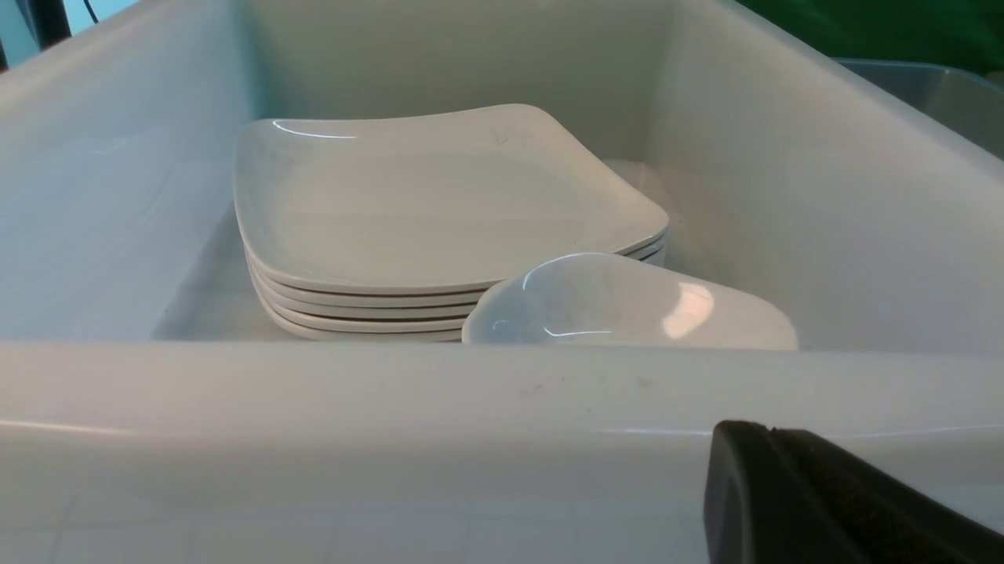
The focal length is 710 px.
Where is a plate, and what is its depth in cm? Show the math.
Pixel: (423, 204)
Edges: (236, 214), (634, 189)
Size in the image = √((634 - 236)² + (214 - 189)²) = 399 px
Actual size ≈ 23.6 cm
Depth = focal length × actual size / size in the image = 710 × 23.6 / 399 = 42.0 cm
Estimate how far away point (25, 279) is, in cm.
28.4
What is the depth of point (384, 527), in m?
0.135
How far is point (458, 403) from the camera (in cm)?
13.4
